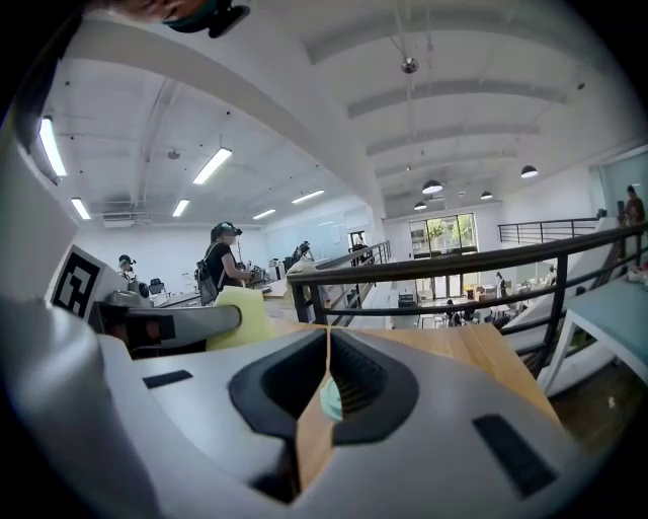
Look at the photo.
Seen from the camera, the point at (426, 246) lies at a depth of 5.6 m.
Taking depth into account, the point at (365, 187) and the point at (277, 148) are 2.3 m apart.
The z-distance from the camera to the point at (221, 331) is 0.1 m.
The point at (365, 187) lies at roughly 3.1 m from the camera.
